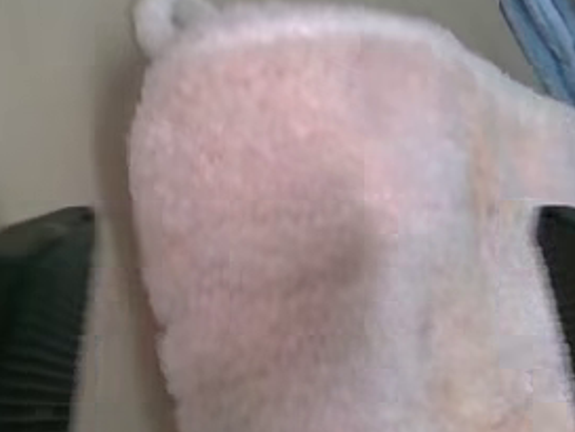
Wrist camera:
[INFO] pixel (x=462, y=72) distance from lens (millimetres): 166
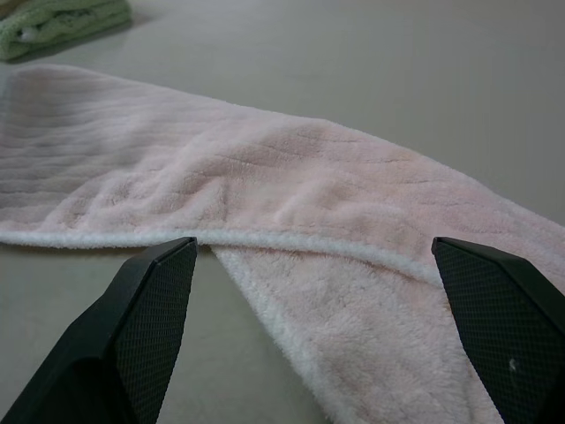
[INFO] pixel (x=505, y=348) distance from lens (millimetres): 70
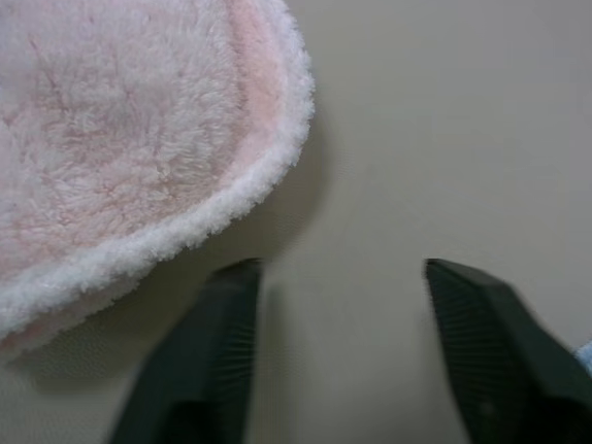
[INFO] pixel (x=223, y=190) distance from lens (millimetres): 103
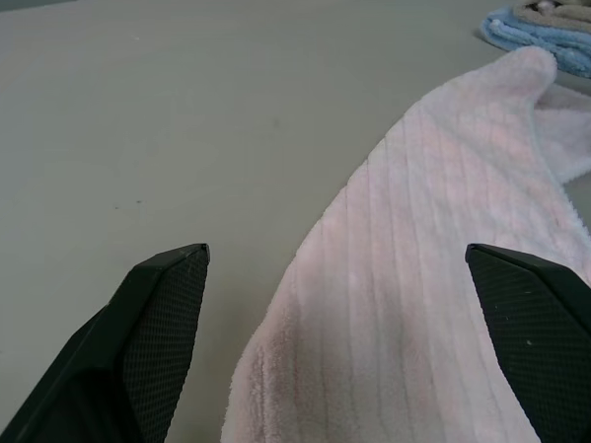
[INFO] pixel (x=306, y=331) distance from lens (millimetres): 160
